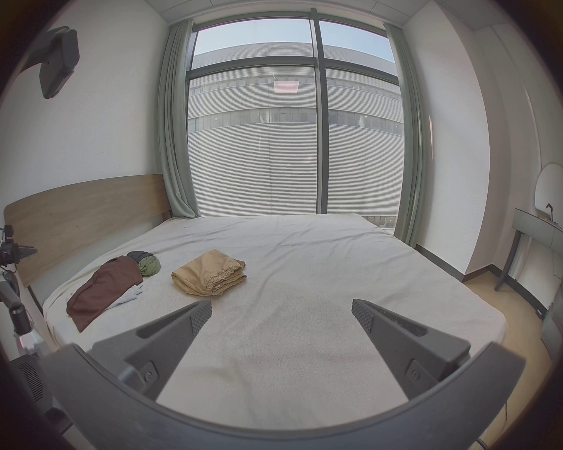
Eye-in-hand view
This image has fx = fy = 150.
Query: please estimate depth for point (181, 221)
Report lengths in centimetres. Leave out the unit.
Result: 126
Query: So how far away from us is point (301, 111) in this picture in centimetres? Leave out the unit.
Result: 132
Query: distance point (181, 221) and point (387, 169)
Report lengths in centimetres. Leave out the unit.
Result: 218
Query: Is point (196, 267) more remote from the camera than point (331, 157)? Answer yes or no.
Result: no
